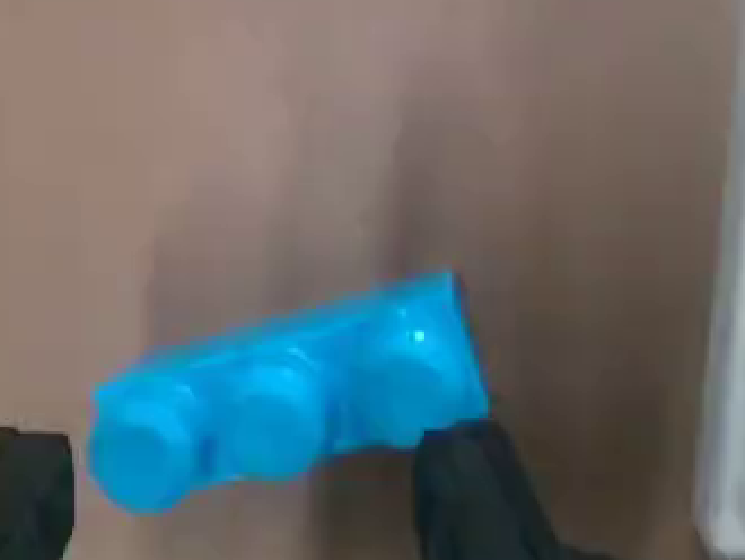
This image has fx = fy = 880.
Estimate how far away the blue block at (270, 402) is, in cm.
20.4
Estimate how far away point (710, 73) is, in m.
0.231
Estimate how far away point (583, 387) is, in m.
0.238
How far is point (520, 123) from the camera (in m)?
0.240
